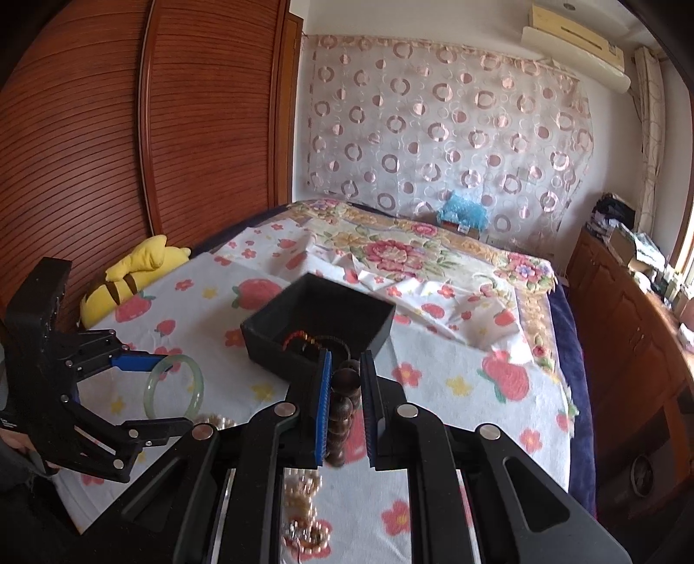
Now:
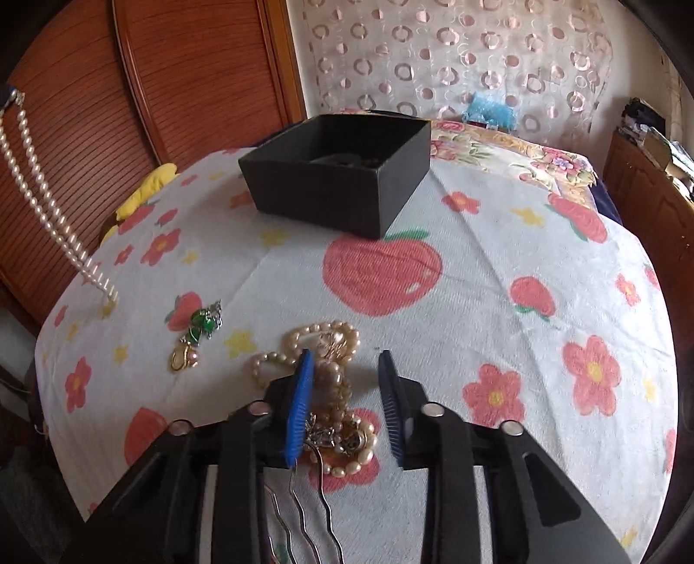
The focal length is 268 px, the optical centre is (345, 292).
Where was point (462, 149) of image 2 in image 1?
[430, 257]
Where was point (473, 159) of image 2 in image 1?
[439, 268]
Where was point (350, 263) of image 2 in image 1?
hidden
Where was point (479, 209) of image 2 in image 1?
[419, 381]
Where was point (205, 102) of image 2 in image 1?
[203, 171]
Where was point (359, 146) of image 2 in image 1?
[335, 309]
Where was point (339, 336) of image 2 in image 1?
[310, 480]
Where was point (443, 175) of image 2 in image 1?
[398, 343]
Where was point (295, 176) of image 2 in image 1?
[286, 358]
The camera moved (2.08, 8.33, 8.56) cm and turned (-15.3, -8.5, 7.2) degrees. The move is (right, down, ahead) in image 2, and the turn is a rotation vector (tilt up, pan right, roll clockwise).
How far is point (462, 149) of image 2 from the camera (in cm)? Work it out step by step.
Match in image 1: (430, 257)
Lens distortion: too large to triangulate
Depth by eye ≈ 90.1 cm
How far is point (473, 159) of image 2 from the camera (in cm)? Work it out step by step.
Match in image 1: (439, 268)
Lens distortion: too large to triangulate
Depth by eye ≈ 84.4 cm
